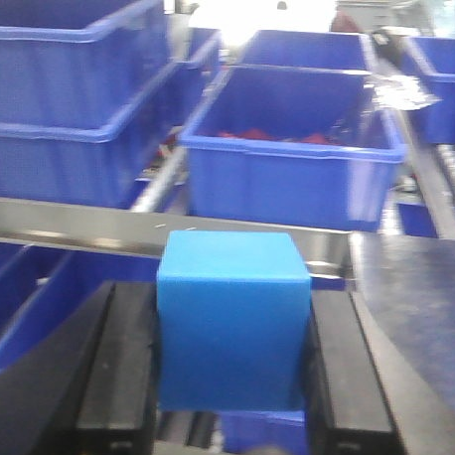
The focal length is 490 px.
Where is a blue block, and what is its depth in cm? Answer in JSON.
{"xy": [234, 288], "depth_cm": 10.2}
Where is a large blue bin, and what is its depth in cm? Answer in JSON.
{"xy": [446, 64], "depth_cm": 147.5}
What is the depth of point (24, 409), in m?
0.069
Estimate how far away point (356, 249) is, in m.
0.724
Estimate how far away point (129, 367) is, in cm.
8.9
